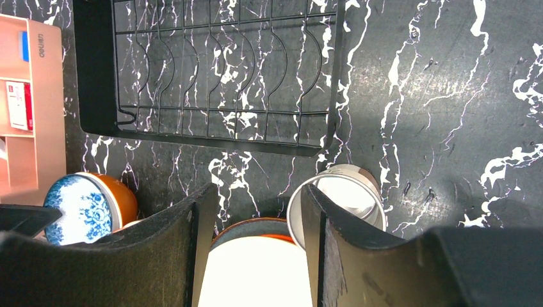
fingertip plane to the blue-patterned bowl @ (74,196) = 12.3 cm
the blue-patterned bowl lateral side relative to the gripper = left
